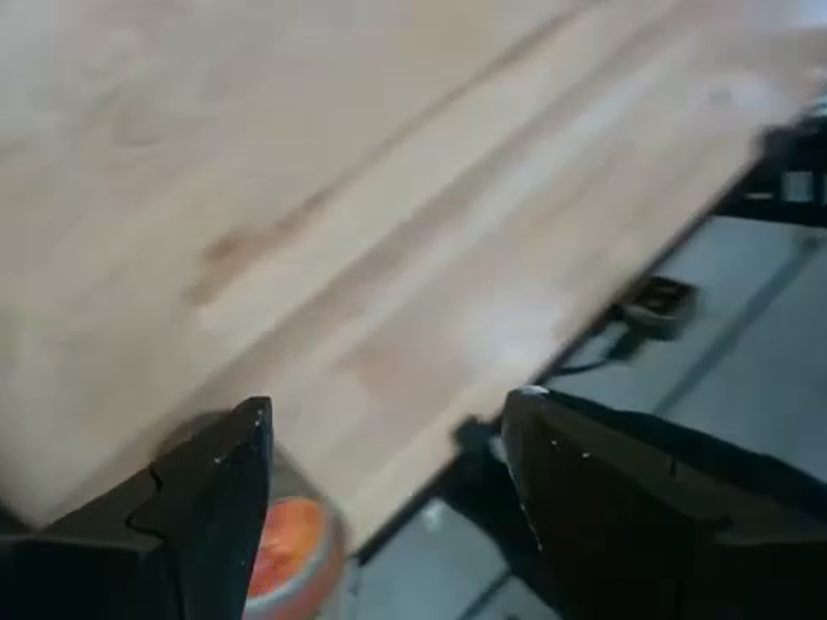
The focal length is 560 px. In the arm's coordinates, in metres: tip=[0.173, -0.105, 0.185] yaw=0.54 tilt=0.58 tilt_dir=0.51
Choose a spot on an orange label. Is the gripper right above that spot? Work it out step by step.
Orange label: pixel (292, 533)
Spot straight below the gripper: (129, 235)
Error right in the picture ≈ 0.036 m
Error up in the picture ≈ -0.132 m
Picture right, in the arm's axes = (cos(yaw), sin(yaw)) = (cos(0.54), sin(0.54)) = (0.858, 0.514)
Picture up, in the arm's axes = (-sin(yaw), cos(yaw)) = (-0.514, 0.858)
Move = error right * picture right + error up * picture up = 0.036 * (0.858, 0.514) + (-0.132) * (-0.514, 0.858) = (0.099, -0.095) m
New position = tip + move = (0.173, -0.105) + (0.099, -0.095) = (0.272, -0.200) m
Length of the move = sqrt(0.099^2 + (-0.095)^2) = 0.137 m
Lined up (within 0.02 m)? 0.137 >= 0.02, so no
